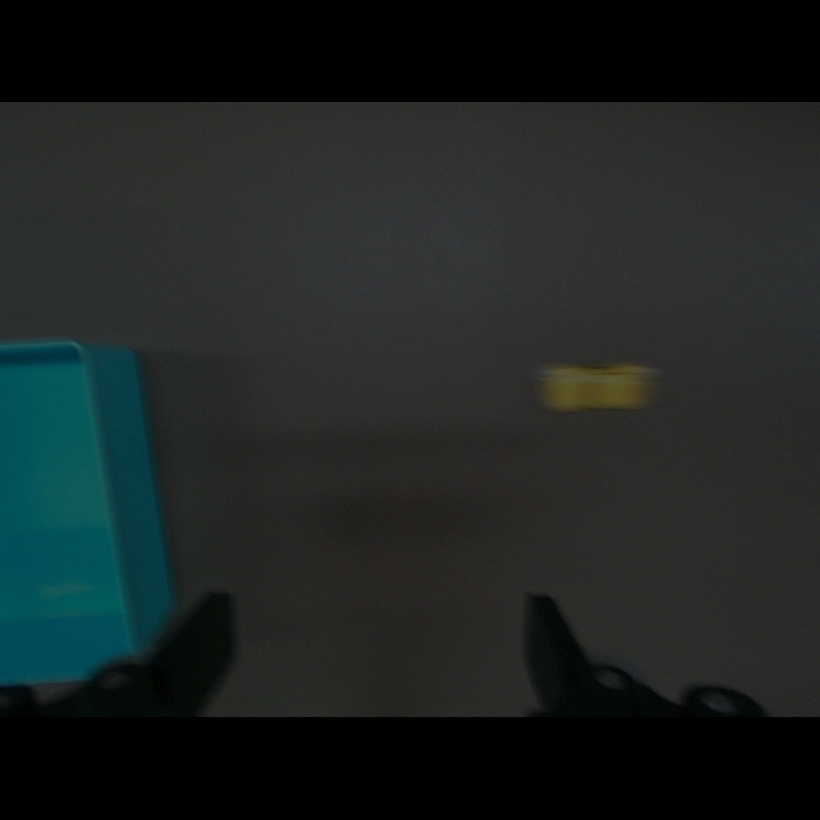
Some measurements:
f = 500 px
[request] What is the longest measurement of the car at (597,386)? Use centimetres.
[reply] 13.6 cm
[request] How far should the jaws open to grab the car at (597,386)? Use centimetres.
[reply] 4.7 cm
